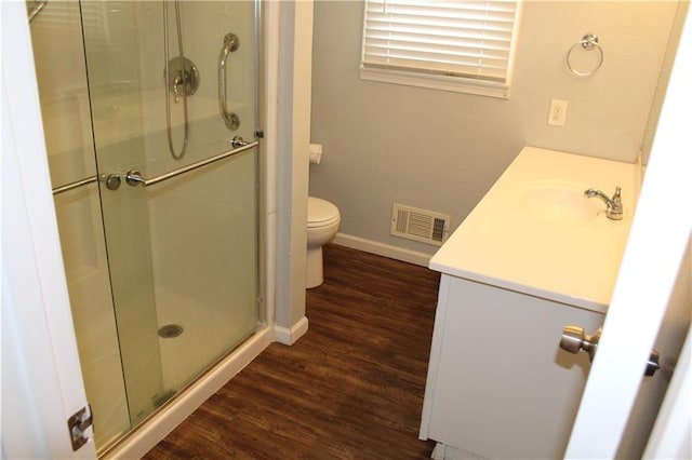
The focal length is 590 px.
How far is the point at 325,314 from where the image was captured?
3.05m

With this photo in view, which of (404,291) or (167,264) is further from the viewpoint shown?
(404,291)

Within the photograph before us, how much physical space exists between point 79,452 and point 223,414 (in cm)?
149

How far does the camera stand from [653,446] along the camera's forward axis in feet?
2.25

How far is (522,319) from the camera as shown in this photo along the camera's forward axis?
1785 mm

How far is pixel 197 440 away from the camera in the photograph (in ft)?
7.18

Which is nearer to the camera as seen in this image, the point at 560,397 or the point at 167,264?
the point at 560,397

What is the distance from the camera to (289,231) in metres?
2.60

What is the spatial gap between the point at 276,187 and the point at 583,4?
5.49ft

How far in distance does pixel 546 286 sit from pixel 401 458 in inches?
35.6

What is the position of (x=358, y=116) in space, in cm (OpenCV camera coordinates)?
(7, -67, 348)

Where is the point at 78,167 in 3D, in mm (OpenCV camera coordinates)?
(-916, -213, 2027)

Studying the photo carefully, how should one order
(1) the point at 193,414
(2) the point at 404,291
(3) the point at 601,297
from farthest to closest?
1. (2) the point at 404,291
2. (1) the point at 193,414
3. (3) the point at 601,297

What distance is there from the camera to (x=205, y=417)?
2309mm

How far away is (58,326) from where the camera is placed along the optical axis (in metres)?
0.79

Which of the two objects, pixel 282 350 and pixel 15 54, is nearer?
pixel 15 54

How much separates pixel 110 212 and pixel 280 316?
1055mm

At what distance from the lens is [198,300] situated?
2488mm

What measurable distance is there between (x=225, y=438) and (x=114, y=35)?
1.46m

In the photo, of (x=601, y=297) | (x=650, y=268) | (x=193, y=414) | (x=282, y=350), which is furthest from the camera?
(x=282, y=350)

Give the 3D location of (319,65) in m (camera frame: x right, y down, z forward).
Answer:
(-0.16, -0.97, 3.50)

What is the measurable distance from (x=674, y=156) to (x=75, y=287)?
192 cm

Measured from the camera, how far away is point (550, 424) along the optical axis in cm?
184
